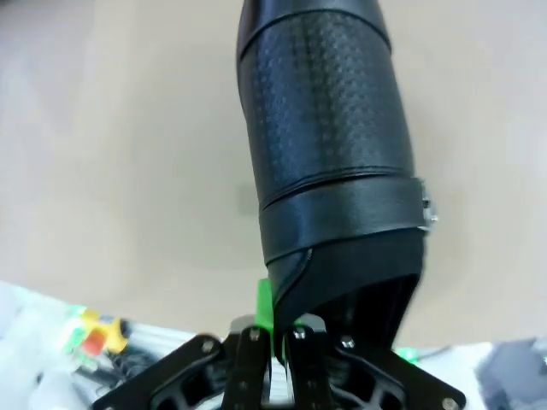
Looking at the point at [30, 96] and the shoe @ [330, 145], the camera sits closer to the shoe @ [330, 145].
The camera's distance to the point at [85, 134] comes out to 9.7 inches.
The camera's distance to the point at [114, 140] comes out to 9.7 inches.
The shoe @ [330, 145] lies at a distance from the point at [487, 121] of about 8.5 inches.
